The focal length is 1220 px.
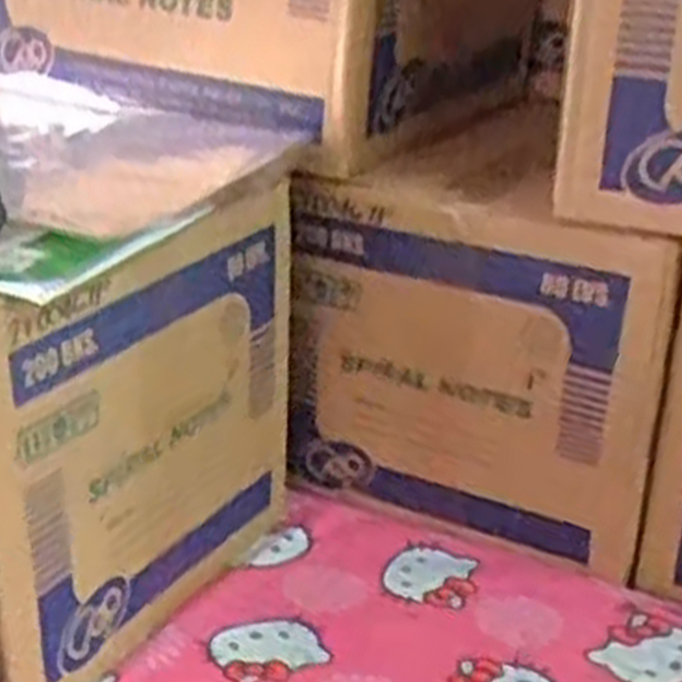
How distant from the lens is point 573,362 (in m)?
0.903

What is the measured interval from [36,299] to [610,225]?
39.7 centimetres

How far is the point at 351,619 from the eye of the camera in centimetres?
89.5

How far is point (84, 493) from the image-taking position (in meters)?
0.762

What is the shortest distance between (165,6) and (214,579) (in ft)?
1.453

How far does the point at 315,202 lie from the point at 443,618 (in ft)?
1.083

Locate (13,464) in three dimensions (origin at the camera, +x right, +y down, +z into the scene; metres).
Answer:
(-0.191, 0.072, 0.702)

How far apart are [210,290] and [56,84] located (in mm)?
310

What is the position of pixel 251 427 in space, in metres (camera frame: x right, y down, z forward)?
(-0.069, 0.067, 0.941)

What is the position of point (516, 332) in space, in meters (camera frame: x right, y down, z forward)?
(0.128, -0.005, 0.920)

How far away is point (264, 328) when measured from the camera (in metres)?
0.924

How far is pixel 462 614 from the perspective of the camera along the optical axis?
910mm

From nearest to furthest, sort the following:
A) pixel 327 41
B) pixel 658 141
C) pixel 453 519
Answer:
pixel 658 141 < pixel 327 41 < pixel 453 519

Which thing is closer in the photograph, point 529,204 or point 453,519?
point 529,204

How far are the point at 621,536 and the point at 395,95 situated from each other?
1.248ft

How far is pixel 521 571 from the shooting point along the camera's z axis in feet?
3.155

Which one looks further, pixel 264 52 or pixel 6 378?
pixel 264 52

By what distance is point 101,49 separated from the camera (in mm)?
1014

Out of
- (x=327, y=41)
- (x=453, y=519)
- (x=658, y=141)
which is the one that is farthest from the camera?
(x=453, y=519)

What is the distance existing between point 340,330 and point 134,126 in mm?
235

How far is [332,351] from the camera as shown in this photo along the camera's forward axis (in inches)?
39.50

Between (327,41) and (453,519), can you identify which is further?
(453,519)

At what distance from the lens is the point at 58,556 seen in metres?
0.757
